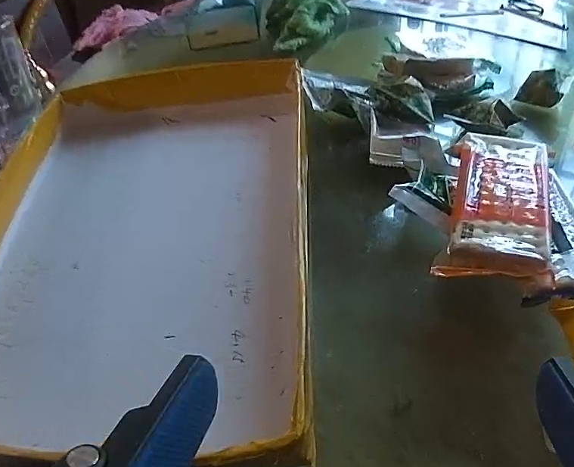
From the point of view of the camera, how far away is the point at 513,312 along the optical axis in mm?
264

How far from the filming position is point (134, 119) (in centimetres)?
39.2

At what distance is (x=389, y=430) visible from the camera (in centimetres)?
22.4

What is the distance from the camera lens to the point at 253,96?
0.386 meters

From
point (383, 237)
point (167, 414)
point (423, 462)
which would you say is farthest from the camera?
point (383, 237)

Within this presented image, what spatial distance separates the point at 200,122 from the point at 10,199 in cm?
17.0

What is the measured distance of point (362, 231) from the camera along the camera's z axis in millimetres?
325

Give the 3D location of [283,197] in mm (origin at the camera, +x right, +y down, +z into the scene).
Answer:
(-2, -24, 307)

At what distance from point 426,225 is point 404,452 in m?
0.167

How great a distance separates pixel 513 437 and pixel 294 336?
129mm

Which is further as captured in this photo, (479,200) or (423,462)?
(479,200)

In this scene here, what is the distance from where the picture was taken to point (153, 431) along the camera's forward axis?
0.084 meters

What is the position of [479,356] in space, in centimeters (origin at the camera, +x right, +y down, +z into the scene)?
(11.0, 7.2, 24.7)

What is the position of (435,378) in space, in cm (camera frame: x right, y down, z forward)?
(8.0, 8.1, 24.1)

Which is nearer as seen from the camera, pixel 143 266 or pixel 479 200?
pixel 479 200

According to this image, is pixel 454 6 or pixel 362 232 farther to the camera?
pixel 454 6

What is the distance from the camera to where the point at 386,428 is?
225mm

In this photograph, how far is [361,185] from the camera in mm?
357

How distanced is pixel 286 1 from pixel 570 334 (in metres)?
0.488

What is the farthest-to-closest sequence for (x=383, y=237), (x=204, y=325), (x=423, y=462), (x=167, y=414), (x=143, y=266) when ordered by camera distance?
(x=383, y=237), (x=143, y=266), (x=204, y=325), (x=423, y=462), (x=167, y=414)

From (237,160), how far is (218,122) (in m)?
0.058

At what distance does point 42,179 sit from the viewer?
0.348 meters

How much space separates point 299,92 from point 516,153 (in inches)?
6.33
